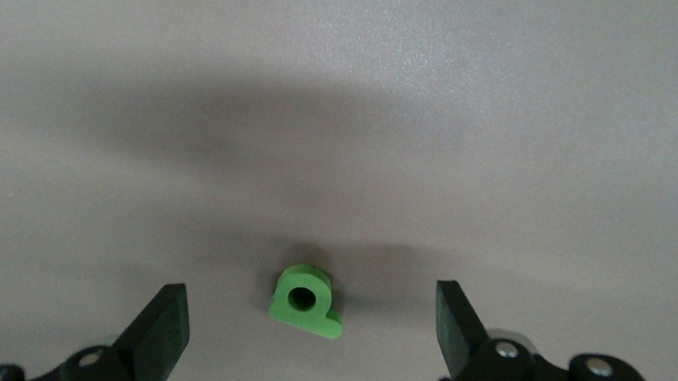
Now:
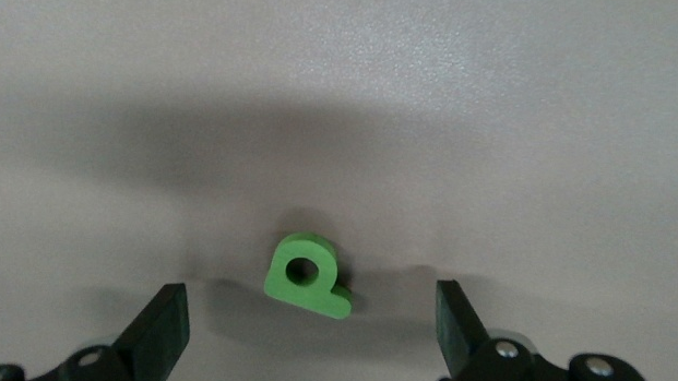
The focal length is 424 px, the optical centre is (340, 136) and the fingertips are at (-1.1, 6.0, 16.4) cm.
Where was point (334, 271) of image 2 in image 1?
[329, 299]
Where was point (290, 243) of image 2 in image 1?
[292, 276]
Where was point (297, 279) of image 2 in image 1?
[297, 305]
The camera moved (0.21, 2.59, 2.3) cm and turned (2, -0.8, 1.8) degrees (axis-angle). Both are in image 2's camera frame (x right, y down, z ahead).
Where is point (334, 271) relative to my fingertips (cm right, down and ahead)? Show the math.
In image 1: (329, 299)
Lens distortion: small
With the camera's turn undone = (329, 299) rotated by (-2, 0.8, -1.8) degrees = (340, 316)
Disparity in y = 316 - 271 = 45 px
Pixels from centre = 316 - 136 = 180 px
Depth = (focal length * move down - pixels from centre * move ahead) / disparity = (424 * 2.59 - 180 * 2.3) / 45 = (1098.16 - 414) / 45 = 684.16 / 45 = 15.2 cm
Right of the camera = (x - centre x) * depth / focal length = (334 - 340) * 15.2 / 424 = -0.2 cm
Down from the camera = (y - centre y) * depth / focal length = (271 - 136) * 15.2 / 424 = 4.8 cm
Offset = (right, down, depth) - fingertips = (-0.2, 4.8, 15.2) - (-1.1, 6.0, 16.4) = (0.9, -1.2, -1.2) cm
Would closing now pinch that exact spot? maybe
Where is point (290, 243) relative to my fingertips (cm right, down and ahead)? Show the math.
In image 1: (292, 276)
Lens distortion: small
With the camera's turn undone = (292, 276) rotated by (-2, 0.8, -1.8) degrees = (302, 294)
Disparity in y = 294 - 243 = 51 px
Pixels from centre = 294 - 136 = 158 px
Depth = (focal length * move down - pixels from centre * move ahead) / disparity = (424 * 2.59 - 158 * 2.3) / 51 = (1098.16 - 363.4) / 51 = 734.76 / 51 = 14.4 cm
Right of the camera = (x - centre x) * depth / focal length = (290 - 340) * 14.4 / 424 = -1.7 cm
Down from the camera = (y - centre y) * depth / focal length = (243 - 136) * 14.4 / 424 = 3.6 cm
Offset = (right, down, depth) - fingertips = (-1.7, 3.6, 14.4) - (-1.1, 6.0, 16.4) = (-0.6, -2.4, -2.0) cm
Would closing now pinch that exact spot? no
